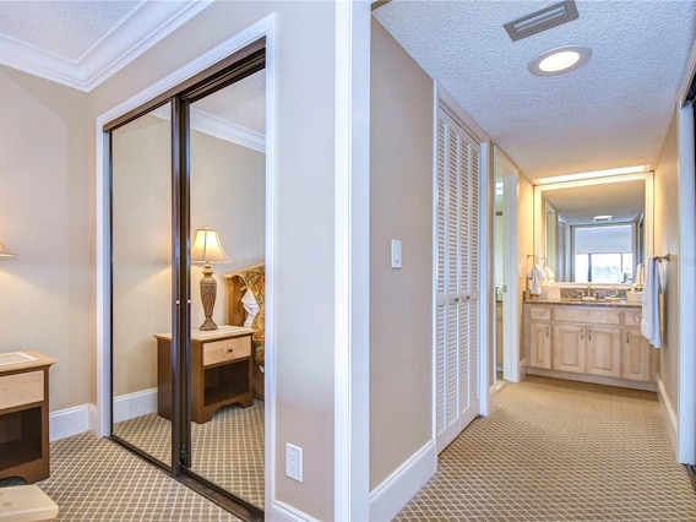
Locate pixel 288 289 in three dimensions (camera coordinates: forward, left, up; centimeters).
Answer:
(156, 24, -11)

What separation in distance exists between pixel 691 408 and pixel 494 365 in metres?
1.22

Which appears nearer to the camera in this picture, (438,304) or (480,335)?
(438,304)

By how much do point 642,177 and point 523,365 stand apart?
217 centimetres

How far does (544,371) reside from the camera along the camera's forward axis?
4316 millimetres

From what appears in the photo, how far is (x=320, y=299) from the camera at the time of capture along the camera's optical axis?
1471mm

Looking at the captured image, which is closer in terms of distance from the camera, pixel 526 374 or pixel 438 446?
pixel 438 446

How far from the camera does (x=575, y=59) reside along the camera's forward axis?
2.03m

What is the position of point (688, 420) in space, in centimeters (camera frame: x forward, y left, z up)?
(228, -187, -88)

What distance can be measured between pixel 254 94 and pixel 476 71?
3.90 feet

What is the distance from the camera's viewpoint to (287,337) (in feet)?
5.16

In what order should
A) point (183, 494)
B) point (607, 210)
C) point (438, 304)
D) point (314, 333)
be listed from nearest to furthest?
point (314, 333)
point (183, 494)
point (438, 304)
point (607, 210)

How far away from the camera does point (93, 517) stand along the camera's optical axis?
1681 millimetres

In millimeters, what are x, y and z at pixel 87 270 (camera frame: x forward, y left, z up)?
(2583, 1724, -61)

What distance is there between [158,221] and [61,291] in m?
0.86

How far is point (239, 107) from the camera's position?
199 centimetres

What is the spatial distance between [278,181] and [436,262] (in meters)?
1.03

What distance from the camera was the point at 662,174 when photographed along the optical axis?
3.32 m

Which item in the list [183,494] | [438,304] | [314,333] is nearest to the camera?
[314,333]

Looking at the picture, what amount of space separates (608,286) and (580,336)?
0.71m

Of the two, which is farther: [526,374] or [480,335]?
[526,374]

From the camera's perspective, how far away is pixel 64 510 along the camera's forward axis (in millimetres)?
1722

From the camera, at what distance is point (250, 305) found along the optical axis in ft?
6.90
